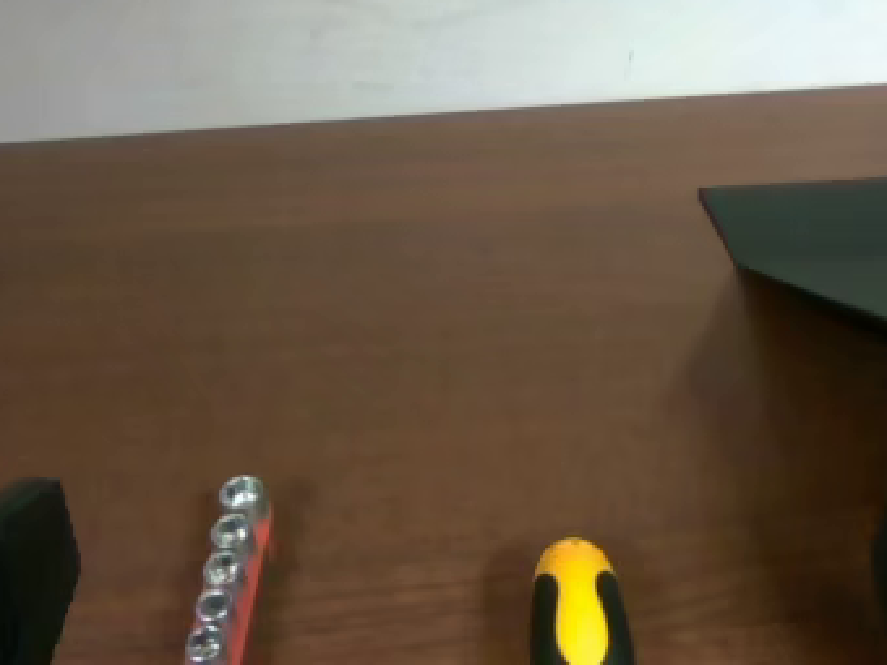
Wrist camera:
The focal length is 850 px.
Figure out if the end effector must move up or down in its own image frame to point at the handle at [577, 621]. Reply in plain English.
Head down to aim at the handle at [577, 621].
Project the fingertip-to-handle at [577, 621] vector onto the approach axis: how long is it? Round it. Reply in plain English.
That'd be 4 inches.
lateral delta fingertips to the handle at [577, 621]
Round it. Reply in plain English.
Roughly 1 inch right.
